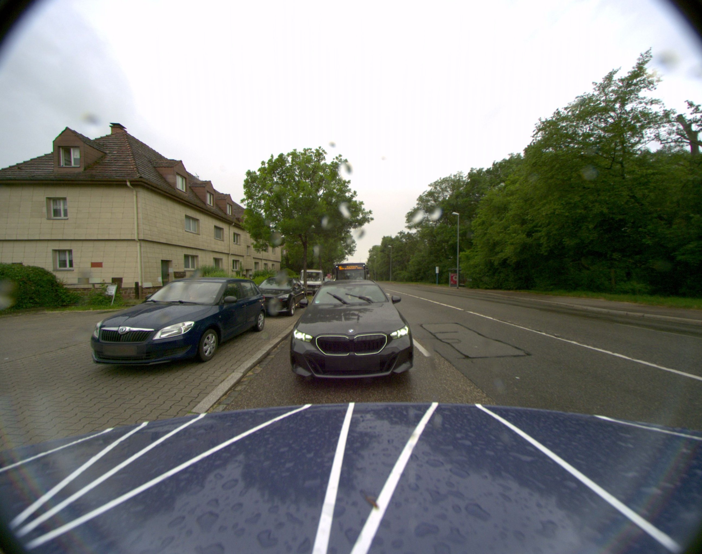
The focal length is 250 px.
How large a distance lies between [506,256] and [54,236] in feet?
103

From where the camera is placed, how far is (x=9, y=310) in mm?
9747

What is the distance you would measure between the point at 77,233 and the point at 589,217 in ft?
89.4

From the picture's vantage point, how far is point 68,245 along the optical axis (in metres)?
12.8

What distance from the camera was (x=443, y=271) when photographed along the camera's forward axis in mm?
53386

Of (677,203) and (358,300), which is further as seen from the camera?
(677,203)

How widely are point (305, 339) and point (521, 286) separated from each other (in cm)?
2842

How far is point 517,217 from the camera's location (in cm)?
2208

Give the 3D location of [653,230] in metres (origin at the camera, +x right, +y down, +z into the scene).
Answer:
(15.56, -2.56, 12.73)

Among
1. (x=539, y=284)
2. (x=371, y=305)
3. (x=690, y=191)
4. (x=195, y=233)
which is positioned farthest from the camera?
(x=539, y=284)

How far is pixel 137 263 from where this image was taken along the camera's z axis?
12833 mm

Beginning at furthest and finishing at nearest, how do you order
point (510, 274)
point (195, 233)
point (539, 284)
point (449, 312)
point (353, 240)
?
point (353, 240) > point (510, 274) > point (539, 284) > point (195, 233) > point (449, 312)

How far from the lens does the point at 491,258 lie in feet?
84.1

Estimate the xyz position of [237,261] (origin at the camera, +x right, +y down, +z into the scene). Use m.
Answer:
(-11.70, -1.90, 25.22)

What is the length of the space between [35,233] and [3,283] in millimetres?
4640

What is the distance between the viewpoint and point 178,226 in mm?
15627

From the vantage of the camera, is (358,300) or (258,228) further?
(258,228)

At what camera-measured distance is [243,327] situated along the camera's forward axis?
18.6 feet

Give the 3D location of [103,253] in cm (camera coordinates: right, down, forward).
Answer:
(-1297, -140, 1285)

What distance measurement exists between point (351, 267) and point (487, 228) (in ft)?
69.0

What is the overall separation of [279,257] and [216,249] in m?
19.9

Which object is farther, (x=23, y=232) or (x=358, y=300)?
(x=23, y=232)

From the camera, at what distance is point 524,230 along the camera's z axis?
2151 centimetres
